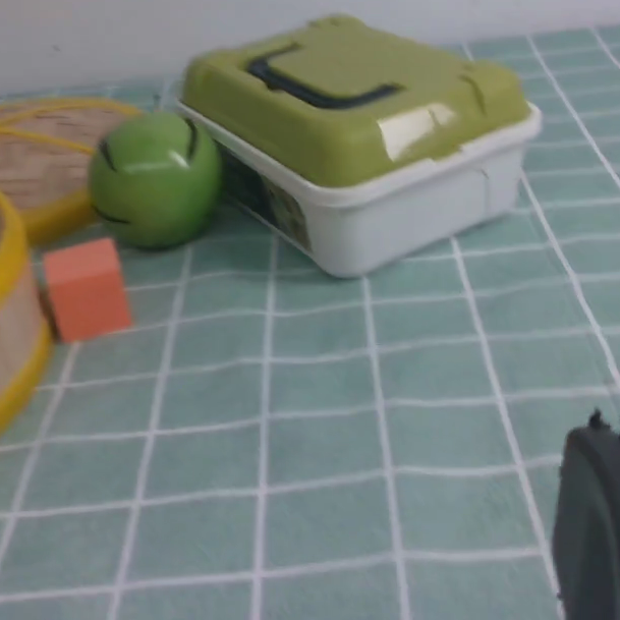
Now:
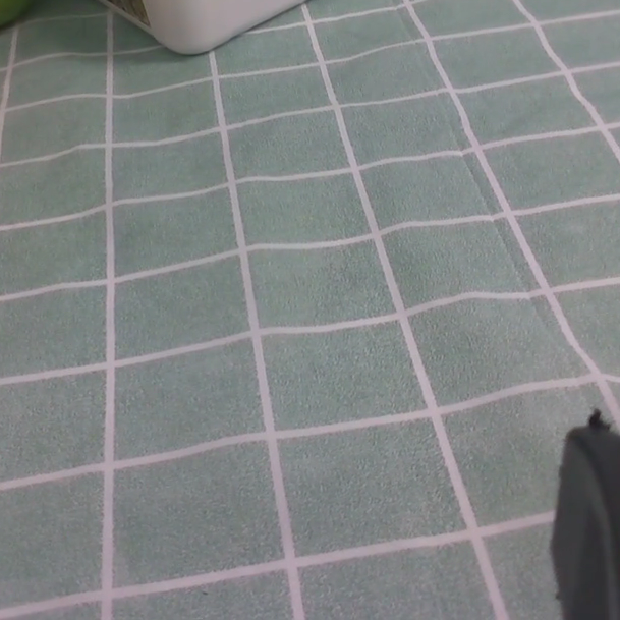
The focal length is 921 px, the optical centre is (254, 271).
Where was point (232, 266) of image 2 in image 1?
[378, 486]
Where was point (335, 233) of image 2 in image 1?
[480, 461]
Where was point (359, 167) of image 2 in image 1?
[504, 398]
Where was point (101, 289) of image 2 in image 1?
[253, 498]
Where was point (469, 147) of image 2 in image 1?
[614, 385]
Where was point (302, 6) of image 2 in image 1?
[452, 239]
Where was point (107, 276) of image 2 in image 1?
[259, 486]
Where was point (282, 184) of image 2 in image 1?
[428, 410]
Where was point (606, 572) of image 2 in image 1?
on the gripper
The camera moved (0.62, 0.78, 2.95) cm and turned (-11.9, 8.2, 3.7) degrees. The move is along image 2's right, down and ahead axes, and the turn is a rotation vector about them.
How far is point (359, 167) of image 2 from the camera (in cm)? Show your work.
Same point in image 1: (504, 398)
Lens distortion: small
With the camera's turn undone = (504, 398) rotated by (11.9, -8.2, -3.7) degrees = (367, 193)
Shift in y = 193 - 167 = 26 px
Pixels from centre = 193 - 271 = -78 px
Depth = (focal length * move down - pixels from centre * move ahead) / shift = (921 * 0.78 - (-78) * 2.95) / 26 = (718.38 - (-230.1)) / 26 = 948.48 / 26 = 36.5 cm
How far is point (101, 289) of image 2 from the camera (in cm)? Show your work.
Same point in image 1: (253, 498)
Lens distortion: small
With the camera's turn undone = (253, 498) rotated by (11.9, -8.2, -3.7) degrees = (130, 307)
Shift in x = 130 - 101 = 29 px
Pixels from centre = 130 - 254 = -124 px
Depth = (focal length * move right - pixels from centre * move ahead) / shift = (921 * 0.62 - (-124) * 2.95) / 29 = (571.02 - (-365.8)) / 29 = 936.82 / 29 = 32.3 cm
